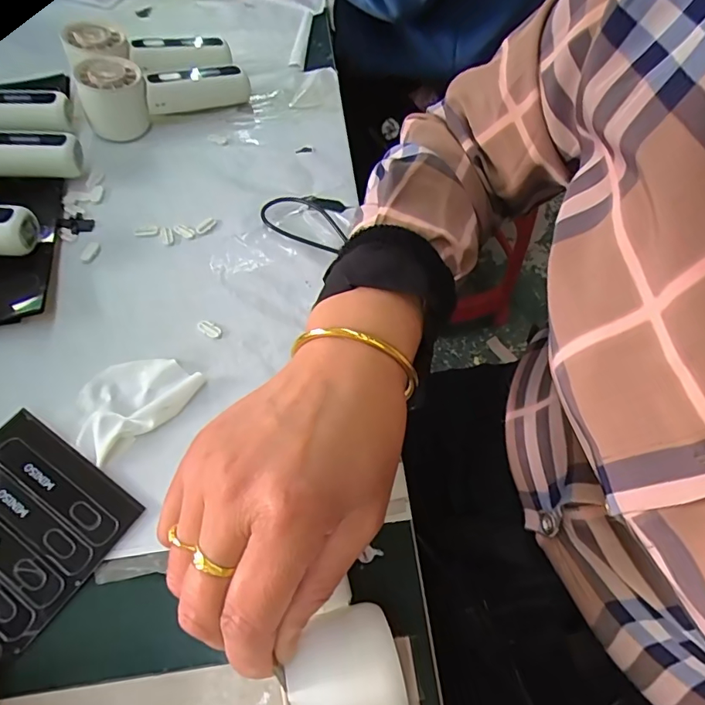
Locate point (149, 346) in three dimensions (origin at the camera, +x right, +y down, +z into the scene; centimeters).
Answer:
(-15.0, -0.4, 36.6)

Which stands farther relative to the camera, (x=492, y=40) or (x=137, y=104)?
(x=492, y=40)

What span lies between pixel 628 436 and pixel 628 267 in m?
0.068

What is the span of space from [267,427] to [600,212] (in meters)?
0.175

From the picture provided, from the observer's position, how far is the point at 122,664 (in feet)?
0.850

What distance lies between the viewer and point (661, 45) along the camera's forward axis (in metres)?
0.189

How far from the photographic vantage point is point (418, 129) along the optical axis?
0.320m

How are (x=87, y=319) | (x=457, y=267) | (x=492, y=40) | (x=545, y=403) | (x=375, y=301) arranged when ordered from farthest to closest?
(x=492, y=40)
(x=87, y=319)
(x=545, y=403)
(x=457, y=267)
(x=375, y=301)

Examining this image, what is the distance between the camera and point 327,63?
0.570 metres

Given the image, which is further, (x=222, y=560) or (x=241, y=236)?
(x=241, y=236)

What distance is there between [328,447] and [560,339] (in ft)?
0.388

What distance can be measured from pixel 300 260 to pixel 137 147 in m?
0.210

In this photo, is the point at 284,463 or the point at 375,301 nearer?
the point at 284,463

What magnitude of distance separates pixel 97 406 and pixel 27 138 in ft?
0.843

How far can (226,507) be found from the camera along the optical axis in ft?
0.593

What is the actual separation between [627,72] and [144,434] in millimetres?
321

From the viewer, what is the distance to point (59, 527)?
291 mm

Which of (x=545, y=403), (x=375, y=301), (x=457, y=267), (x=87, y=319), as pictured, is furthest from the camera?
(x=87, y=319)

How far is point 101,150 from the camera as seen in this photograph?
1.558ft

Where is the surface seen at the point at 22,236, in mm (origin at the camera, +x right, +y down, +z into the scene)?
(-249, -88, 373)

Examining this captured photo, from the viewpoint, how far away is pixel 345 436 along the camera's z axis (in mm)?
196

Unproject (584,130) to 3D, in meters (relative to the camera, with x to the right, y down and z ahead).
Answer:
(0.111, -0.107, 0.238)

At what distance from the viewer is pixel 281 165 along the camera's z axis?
471 mm
